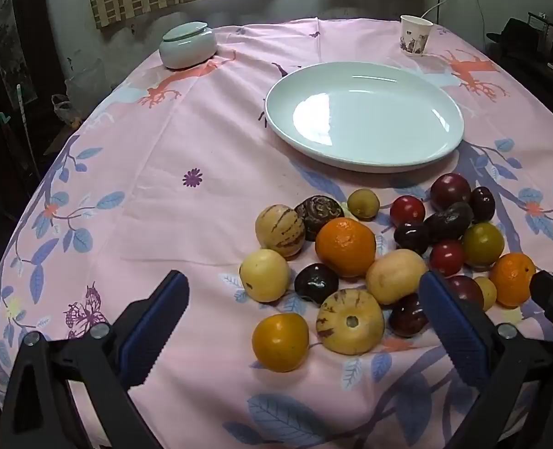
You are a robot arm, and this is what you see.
* **depth at the empty white oval plate at (x=365, y=113):** 34.2 cm.
* **direct distance pixel (x=501, y=19)–pixel (x=308, y=348):** 167.6 cm.
* **which nearer pixel (x=84, y=255) vs the pink floral-clothed table at (x=166, y=185):** Pixel (x=84, y=255).
* **more distant: pixel (x=501, y=19) or pixel (x=308, y=348):** Pixel (x=501, y=19).
* **viewer distance to pixel (x=155, y=76):** 52.7 cm.
